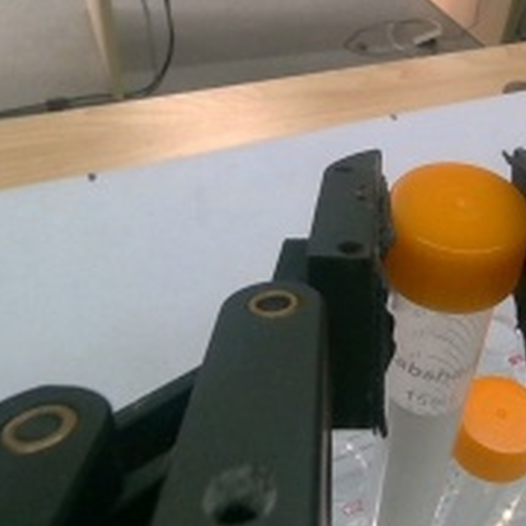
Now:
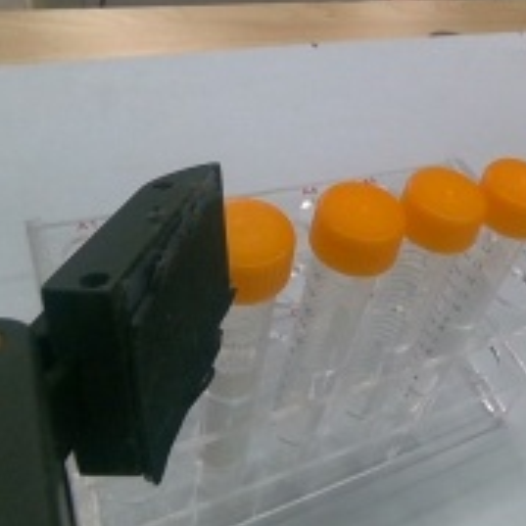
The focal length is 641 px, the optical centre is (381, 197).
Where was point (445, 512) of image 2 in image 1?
out of view
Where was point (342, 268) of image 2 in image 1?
[488, 477]
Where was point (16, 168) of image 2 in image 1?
[126, 285]
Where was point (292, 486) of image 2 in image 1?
out of view
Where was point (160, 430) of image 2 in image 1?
on the gripper
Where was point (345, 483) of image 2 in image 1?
out of view
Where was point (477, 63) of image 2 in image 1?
out of view
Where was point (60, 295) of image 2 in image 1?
on the gripper
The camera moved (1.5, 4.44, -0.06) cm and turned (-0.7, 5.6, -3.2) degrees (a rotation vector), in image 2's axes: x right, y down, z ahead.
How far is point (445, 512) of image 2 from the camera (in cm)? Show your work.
In image 1: out of view, so can't triangulate
Depth ≈ 22.0 cm
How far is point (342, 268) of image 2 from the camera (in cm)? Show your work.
In image 1: (488, 477)
Lens distortion: small
Corrected for the turn = (488, 477) rotated by (0.7, -5.6, 3.2) degrees = (409, 469)
Parallax in y = 469 − 268 = 201 px
Pixels from centre = 469 − 197 = 272 px
Depth = (focal length × move down − pixels from centre × move ahead) / parallax = (641 × 4.44 − 272 × (-0.06)) / 201 = (2846.04 − (-16.32)) / 201 = 2862.36 / 201 = 14.2 cm
